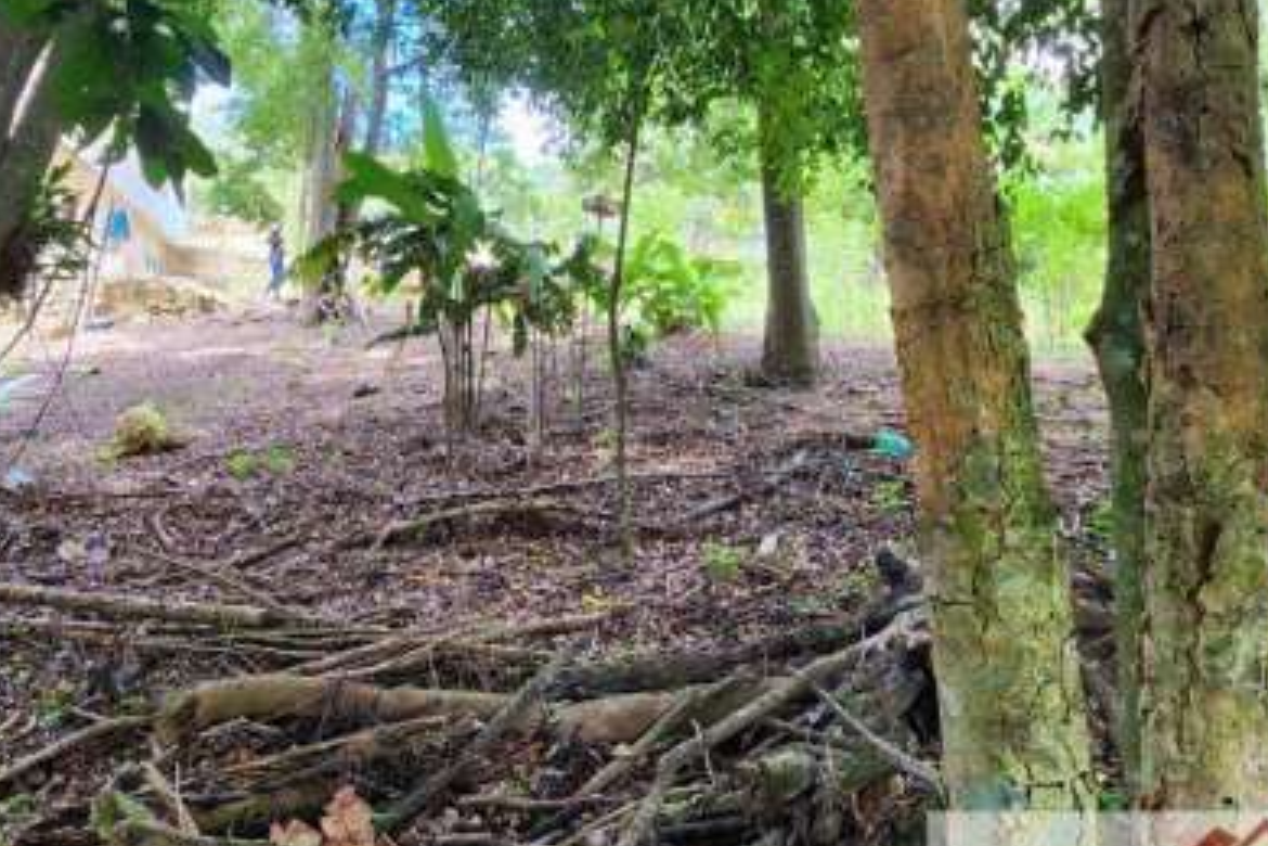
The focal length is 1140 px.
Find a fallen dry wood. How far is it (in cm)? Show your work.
Position in the image: (404, 707)
Endpoints: (164, 701), (742, 694)
Apparent size = √((742 - 164)² + (701 - 694)²) = 578 px
Real size ≈ 142.0 cm
Depth = focal length · real size / apparent size = 1140 · 142.0 / 578 = 280.1 cm
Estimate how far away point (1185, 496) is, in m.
1.454
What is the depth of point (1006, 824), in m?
1.535
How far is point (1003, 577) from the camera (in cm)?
153.4
